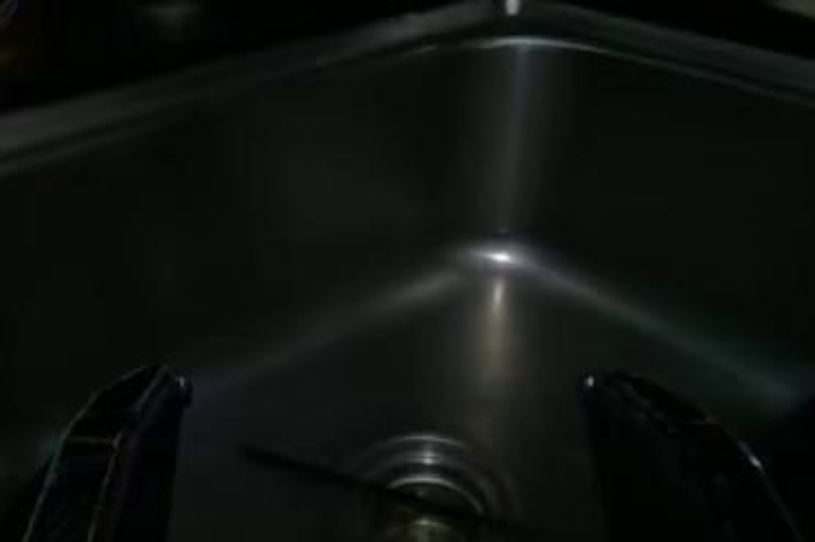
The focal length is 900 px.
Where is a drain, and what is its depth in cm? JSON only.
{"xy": [436, 501], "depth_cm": 52.3}
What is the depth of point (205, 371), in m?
0.582
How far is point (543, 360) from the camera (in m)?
0.616
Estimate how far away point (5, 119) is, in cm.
47.4
